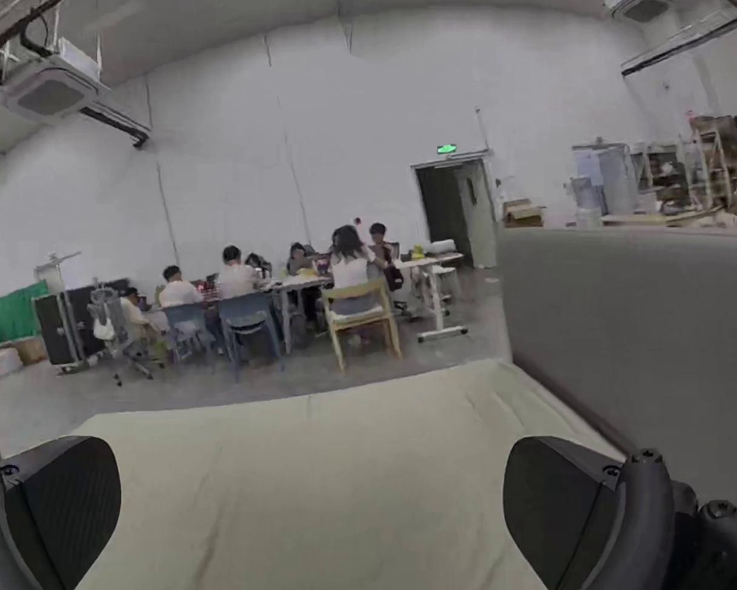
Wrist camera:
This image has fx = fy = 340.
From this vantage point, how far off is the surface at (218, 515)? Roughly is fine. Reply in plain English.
Looks like 0.7 m.
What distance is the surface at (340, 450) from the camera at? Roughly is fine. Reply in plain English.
It's roughly 1.0 m from the lens.
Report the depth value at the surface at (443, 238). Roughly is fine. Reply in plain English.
About 6.9 m.
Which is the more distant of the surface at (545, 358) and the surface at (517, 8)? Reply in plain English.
The surface at (517, 8) is more distant.
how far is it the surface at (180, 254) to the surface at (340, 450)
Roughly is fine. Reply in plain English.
They're about 6.1 m apart.
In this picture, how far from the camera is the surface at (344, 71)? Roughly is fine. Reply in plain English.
5.6 m from the camera.
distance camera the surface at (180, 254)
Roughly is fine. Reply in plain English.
That's 5.8 m.
